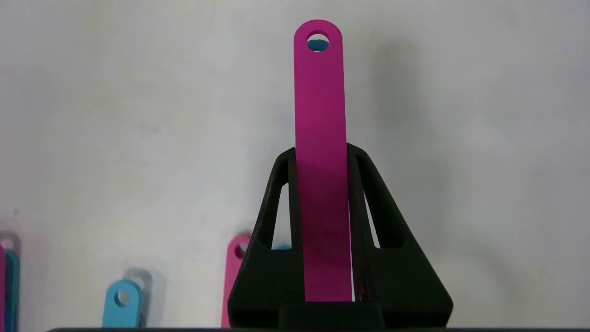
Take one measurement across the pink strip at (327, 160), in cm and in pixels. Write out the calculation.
True size ≈ 2.0 cm
Opposite edges: (296, 162), (347, 159)
Size in pixels = √((347 − 296)² + (162 − 159)²) = 51 px
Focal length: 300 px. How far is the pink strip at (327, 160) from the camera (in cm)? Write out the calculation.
Depth = focal length × true size ÷ size in pixels = 300 × 2.0 ÷ 51 = 11.8 cm
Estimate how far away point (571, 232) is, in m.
0.16
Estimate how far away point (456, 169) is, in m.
0.17
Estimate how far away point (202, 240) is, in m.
0.18
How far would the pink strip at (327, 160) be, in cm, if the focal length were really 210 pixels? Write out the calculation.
Depth = focal length × true size ÷ size in pixels = 210 × 2.0 ÷ 51 = 8.2 cm
